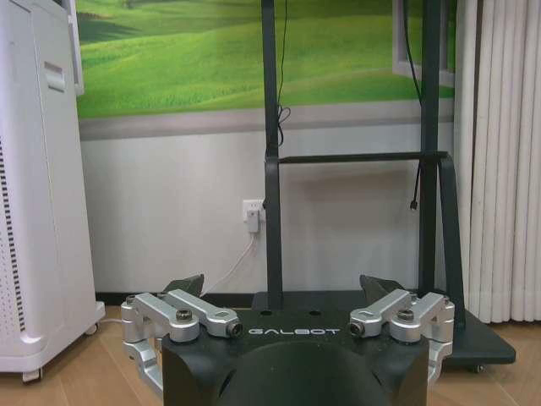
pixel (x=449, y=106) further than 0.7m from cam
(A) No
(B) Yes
B
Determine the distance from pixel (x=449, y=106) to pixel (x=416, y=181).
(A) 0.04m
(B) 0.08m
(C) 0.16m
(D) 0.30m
D
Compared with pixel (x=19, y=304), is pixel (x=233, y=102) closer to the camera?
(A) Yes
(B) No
B
